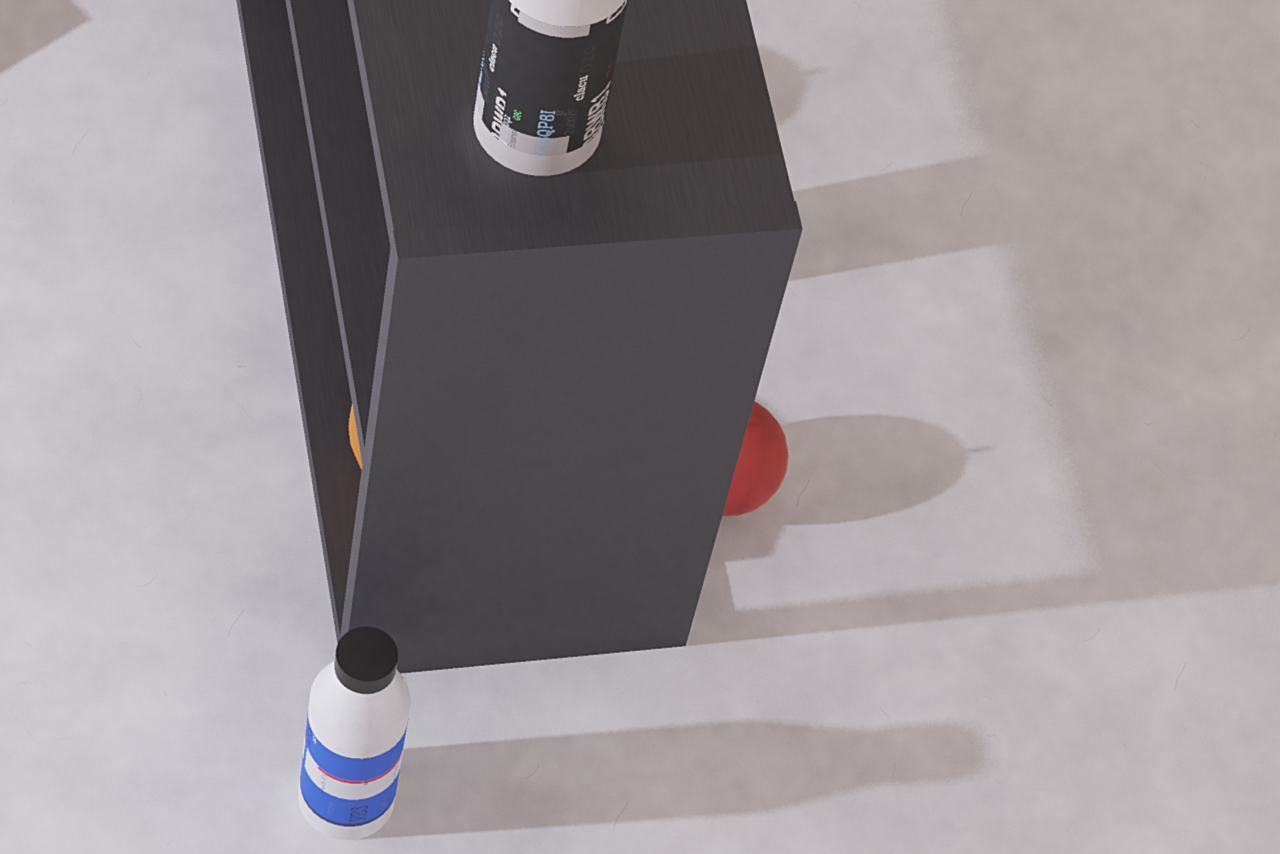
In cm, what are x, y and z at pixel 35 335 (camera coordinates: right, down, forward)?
(-32.7, -4.9, 214.7)

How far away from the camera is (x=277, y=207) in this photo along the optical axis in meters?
2.193

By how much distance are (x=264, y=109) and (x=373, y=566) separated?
370 millimetres

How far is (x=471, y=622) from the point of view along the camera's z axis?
2030mm

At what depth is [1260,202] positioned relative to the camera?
2.302 m

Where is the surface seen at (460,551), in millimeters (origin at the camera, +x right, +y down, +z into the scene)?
(-89, 62, 1966)

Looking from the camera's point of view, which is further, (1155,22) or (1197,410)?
(1155,22)

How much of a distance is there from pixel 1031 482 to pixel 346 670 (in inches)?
18.29

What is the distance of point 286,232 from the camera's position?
218.5cm

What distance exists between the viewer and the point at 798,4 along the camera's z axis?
2.337 metres

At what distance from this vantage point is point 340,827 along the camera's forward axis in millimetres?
1997

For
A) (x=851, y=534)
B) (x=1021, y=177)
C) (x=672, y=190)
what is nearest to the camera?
(x=672, y=190)

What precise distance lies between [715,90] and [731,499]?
35.1 centimetres

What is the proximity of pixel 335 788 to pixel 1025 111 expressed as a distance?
63.0 cm

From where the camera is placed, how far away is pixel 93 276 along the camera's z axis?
2172 mm

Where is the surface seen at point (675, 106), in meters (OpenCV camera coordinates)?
(0.016, -0.145, 1.802)

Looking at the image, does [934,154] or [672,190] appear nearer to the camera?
[672,190]

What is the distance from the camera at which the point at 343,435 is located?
6.954ft

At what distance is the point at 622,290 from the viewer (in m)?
1.790

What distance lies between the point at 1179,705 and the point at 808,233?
0.349 meters

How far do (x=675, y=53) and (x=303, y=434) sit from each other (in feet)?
1.352

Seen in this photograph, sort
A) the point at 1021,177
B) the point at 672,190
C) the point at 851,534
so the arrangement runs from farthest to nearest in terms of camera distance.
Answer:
the point at 1021,177, the point at 851,534, the point at 672,190
